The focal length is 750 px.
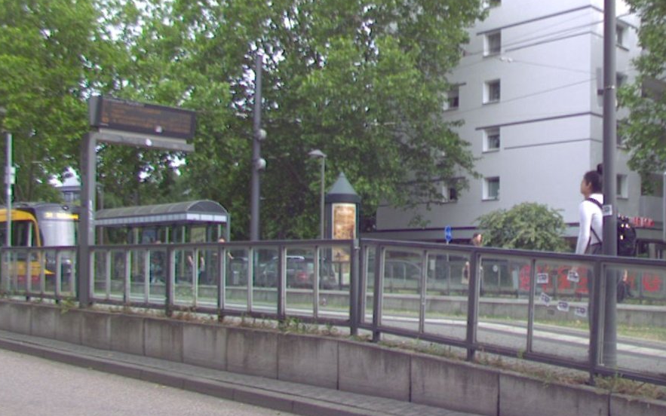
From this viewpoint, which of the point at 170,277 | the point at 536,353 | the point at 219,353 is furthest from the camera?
the point at 170,277

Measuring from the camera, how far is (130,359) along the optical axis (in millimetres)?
10241

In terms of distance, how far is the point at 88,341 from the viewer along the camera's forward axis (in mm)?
11666

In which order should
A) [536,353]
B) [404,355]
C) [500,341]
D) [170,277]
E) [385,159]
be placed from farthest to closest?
[385,159], [170,277], [500,341], [404,355], [536,353]

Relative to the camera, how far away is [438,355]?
254 inches

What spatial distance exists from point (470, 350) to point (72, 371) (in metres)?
6.18

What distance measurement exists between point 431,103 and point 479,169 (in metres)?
7.67

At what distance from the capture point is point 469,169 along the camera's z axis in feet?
133

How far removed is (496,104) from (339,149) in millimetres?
11220

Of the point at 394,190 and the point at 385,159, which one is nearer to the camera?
the point at 385,159

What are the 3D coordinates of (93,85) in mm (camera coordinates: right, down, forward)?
(-15098, -7627, 52450)

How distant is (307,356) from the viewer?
24.9 feet

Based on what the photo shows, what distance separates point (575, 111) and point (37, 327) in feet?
104

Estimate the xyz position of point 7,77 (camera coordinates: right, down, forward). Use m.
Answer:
(-16.07, -6.37, 41.91)

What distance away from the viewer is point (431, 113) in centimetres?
3935

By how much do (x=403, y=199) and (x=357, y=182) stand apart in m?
3.43

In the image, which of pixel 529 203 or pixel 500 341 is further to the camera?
pixel 529 203

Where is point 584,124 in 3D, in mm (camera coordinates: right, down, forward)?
(13114, -4302, 38078)

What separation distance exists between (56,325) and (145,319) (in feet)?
9.59

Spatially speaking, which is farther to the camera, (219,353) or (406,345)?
(219,353)

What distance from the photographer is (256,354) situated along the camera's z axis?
833 cm

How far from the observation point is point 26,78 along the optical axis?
142 ft

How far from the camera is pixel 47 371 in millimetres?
10666
